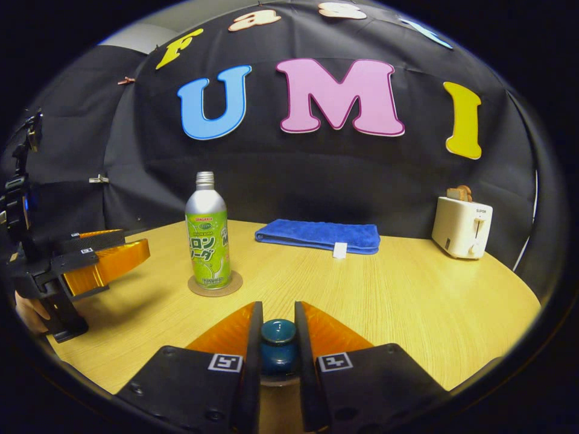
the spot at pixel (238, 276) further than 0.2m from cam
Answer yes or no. Yes
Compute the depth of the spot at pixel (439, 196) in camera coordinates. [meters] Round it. 0.51m
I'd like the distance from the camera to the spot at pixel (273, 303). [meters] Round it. 0.26m
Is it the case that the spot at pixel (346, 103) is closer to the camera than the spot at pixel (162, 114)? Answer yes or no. Yes
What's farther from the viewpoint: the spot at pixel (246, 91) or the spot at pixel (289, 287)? The spot at pixel (246, 91)
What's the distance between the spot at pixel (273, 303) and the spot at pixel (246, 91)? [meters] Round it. 0.72m
